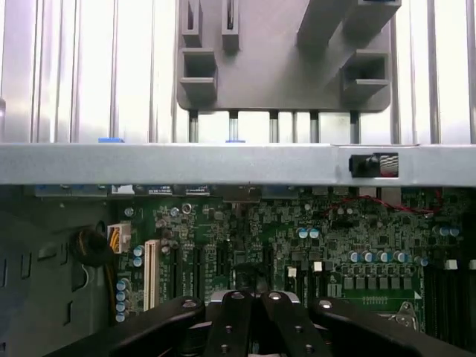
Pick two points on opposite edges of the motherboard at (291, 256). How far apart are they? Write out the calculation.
Actual span ≈ 29.4 cm
Edges: (121, 253), (454, 260)
Span in pixels = √((454 − 121)² + (260 − 253)²) = 333 px
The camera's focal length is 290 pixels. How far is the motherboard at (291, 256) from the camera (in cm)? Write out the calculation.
Depth = focal length × actual span ÷ span in pixels = 290 × 29.4 ÷ 333 = 25.6 cm
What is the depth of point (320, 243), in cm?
26.1
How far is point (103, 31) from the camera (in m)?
0.292
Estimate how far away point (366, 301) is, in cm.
25.7
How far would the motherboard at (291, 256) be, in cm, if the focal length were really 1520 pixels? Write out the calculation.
Depth = focal length × actual span ÷ span in pixels = 1520 × 29.4 ÷ 333 = 134.2 cm
